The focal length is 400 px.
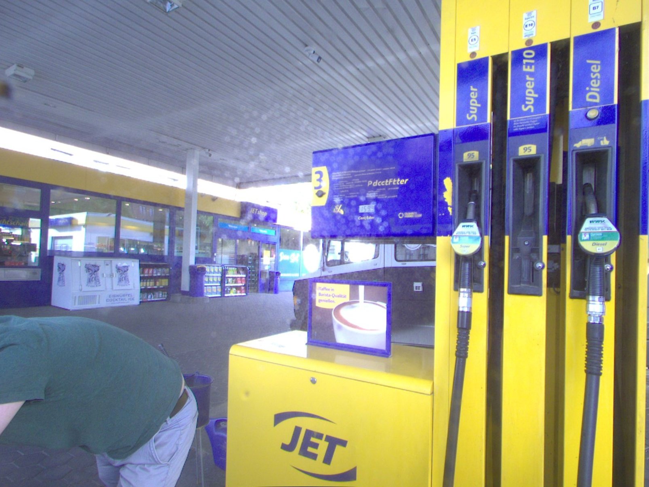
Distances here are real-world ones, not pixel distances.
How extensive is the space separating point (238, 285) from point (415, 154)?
14.4 meters

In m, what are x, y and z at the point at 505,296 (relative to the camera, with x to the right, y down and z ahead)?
(2.15, 0.61, 4.86)

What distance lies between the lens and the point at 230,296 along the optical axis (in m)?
14.2

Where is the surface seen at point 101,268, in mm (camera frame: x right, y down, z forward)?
(-5588, 609, 9672)

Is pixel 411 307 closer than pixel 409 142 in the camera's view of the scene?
No

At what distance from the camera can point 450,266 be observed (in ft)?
4.84

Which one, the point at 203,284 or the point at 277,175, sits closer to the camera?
the point at 203,284

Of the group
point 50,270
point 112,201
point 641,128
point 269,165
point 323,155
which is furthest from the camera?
point 269,165

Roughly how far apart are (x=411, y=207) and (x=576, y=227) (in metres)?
0.49

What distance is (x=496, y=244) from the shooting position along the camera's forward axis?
3.95 feet

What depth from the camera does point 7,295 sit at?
871 centimetres

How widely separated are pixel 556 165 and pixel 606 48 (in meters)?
0.33

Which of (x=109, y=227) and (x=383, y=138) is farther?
(x=109, y=227)

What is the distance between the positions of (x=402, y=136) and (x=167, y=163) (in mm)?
14418

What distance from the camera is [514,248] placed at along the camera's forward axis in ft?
4.00

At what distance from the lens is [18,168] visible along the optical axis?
347 inches

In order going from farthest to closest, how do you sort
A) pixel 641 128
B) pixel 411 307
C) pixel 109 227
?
pixel 109 227 → pixel 411 307 → pixel 641 128

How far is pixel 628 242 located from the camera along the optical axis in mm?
1103

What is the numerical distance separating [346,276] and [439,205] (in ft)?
15.7

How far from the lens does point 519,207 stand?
4.85ft

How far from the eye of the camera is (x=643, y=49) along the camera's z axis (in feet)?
3.71

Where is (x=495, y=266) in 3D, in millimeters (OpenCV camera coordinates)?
(530, 69, 1271)

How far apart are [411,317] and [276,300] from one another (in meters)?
9.13
